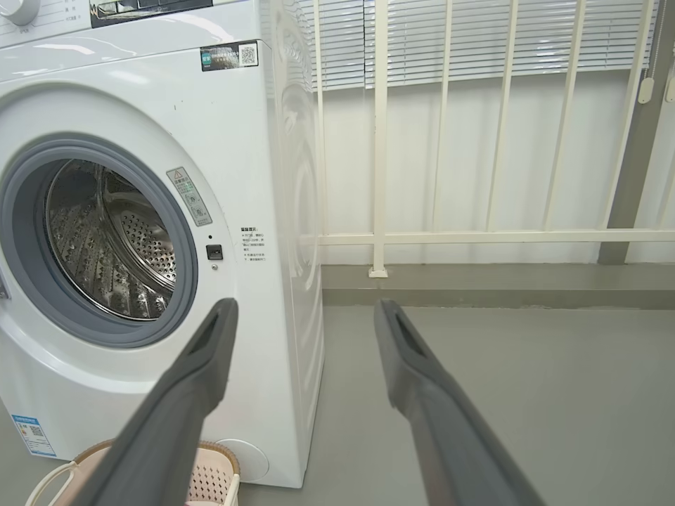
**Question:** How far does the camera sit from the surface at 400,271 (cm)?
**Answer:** 147.1 cm

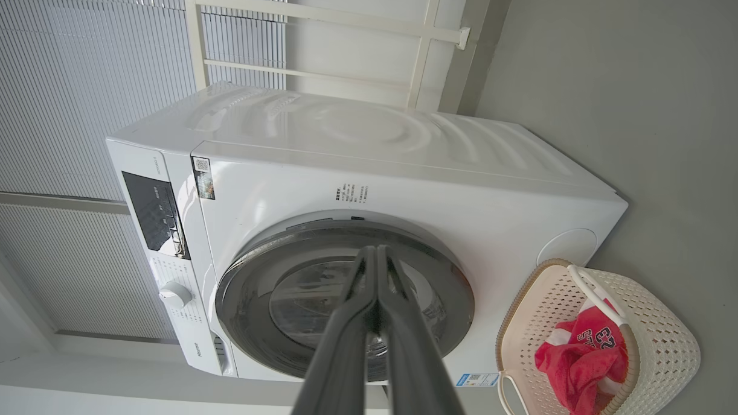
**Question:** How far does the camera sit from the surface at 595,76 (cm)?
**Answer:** 63.6 cm

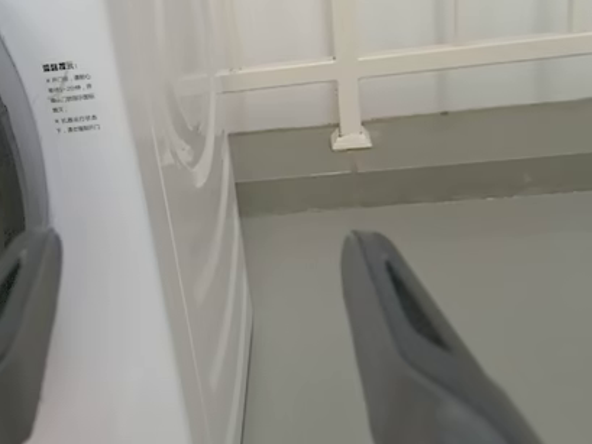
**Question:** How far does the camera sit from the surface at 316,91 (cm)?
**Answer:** 145.5 cm

